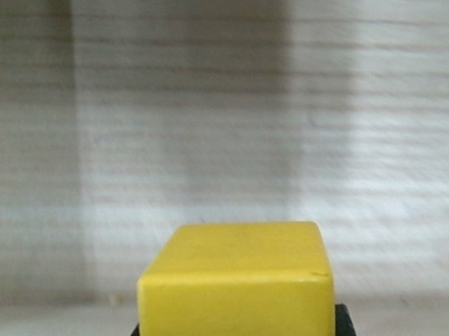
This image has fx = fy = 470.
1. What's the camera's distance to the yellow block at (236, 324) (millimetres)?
That's 122 millimetres.
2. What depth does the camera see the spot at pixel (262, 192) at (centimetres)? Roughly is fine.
Maybe 23 centimetres.
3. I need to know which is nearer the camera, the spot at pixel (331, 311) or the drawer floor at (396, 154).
The spot at pixel (331, 311) is nearer.
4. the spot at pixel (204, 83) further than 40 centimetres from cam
No
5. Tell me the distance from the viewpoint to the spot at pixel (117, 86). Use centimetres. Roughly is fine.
It's 24 centimetres away.
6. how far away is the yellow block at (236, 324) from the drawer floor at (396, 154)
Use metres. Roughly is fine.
Roughly 0.14 metres.
